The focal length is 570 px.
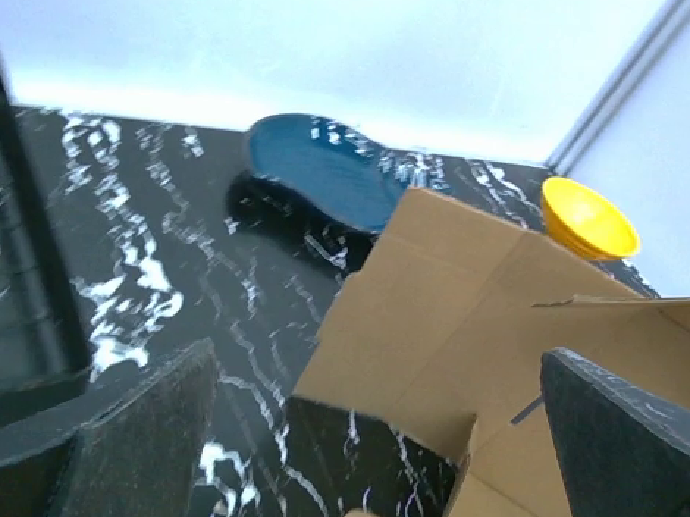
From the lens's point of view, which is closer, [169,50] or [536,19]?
[169,50]

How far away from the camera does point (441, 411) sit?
344mm

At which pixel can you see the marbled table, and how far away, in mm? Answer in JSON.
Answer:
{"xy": [165, 240], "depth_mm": 414}

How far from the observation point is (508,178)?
2.365 ft

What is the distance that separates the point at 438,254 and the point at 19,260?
25.4cm

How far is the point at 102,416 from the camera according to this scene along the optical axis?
0.091 metres

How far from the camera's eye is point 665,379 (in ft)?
0.808

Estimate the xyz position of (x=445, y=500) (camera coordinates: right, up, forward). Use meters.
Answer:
(0.063, -0.150, 0.344)

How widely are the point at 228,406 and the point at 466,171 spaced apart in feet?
1.491

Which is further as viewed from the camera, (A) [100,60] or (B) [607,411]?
(A) [100,60]

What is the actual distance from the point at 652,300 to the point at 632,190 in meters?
0.600

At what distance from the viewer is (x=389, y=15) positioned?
1.835 ft

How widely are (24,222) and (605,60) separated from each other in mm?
702

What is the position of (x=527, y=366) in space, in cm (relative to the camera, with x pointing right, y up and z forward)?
(9.7, -5.7, 29.6)

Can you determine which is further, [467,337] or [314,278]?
[314,278]

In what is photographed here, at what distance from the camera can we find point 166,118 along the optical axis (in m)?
0.522

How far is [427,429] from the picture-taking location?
359mm

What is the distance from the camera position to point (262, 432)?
13.09 inches
